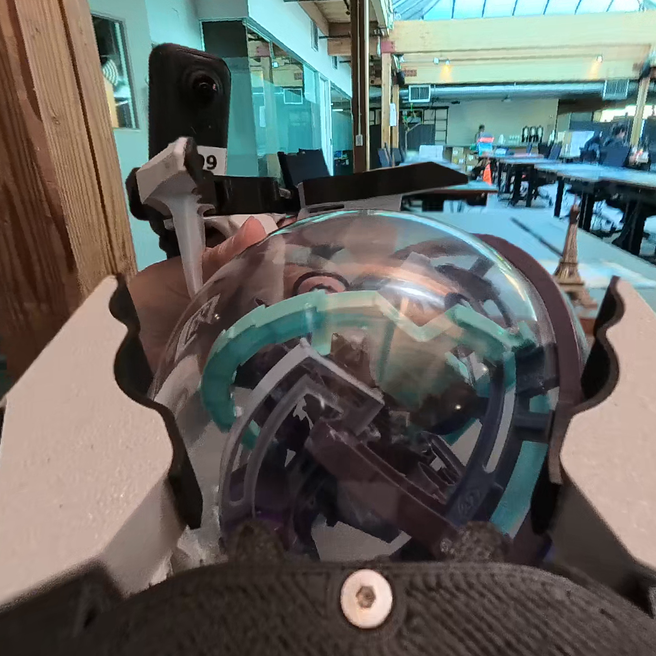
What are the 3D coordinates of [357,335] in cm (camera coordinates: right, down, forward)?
(0.9, 0.1, 12.1)

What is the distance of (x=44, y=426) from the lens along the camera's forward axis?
0.081 m

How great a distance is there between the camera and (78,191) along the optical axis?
737 mm

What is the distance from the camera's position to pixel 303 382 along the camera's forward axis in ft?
0.399

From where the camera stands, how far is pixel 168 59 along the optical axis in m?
0.238

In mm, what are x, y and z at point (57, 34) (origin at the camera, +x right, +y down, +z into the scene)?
(-405, -449, 667)

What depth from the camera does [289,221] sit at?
270 millimetres

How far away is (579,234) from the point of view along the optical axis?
125.4 cm

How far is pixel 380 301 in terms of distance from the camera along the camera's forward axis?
12.2 cm

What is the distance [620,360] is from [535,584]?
0.054m

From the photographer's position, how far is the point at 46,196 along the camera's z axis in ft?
2.276

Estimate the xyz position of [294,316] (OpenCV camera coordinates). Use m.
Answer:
(-0.008, -0.004, 0.125)

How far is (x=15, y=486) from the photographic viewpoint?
7.2 centimetres

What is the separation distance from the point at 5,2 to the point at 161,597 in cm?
83.1

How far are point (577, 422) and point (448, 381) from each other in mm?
45
